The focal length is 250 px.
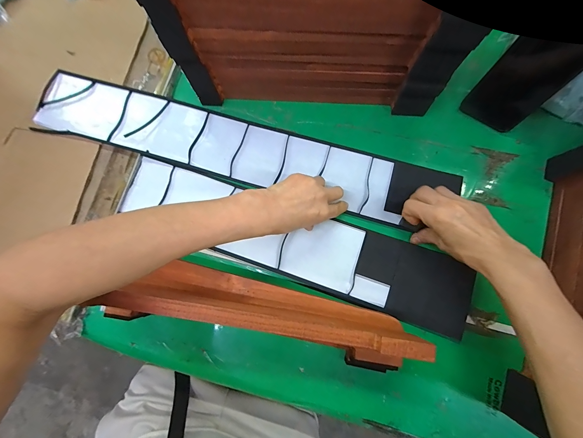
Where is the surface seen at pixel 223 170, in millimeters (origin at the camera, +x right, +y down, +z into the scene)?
(-99, -70, 371)

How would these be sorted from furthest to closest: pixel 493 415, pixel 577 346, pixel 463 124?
pixel 463 124, pixel 493 415, pixel 577 346

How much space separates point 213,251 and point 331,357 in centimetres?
21.0

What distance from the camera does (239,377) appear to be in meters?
0.329

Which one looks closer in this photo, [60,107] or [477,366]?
[477,366]

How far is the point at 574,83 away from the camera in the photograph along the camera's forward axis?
0.978ft

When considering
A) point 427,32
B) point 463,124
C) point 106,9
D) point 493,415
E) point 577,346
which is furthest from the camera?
point 106,9

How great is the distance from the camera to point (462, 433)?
307mm

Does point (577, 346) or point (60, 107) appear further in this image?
point (60, 107)

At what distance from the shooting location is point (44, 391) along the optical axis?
0.984 meters

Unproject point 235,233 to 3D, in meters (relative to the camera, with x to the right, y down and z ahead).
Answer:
(-0.052, 0.013, 0.234)

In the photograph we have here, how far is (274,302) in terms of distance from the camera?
295 mm

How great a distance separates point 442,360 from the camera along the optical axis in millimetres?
320

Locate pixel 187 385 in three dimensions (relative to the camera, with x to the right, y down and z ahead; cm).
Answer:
(-17.2, 27.6, 41.9)

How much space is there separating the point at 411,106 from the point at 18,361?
47.3 centimetres

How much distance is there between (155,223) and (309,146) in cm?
25.0

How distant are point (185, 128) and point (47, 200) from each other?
24.8cm

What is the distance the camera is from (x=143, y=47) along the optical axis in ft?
1.404

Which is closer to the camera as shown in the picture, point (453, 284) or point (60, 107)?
point (453, 284)

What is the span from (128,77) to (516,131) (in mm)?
607

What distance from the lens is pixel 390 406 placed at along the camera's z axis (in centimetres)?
31.0

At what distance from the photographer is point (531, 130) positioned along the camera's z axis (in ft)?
1.221

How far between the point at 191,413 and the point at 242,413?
0.263ft
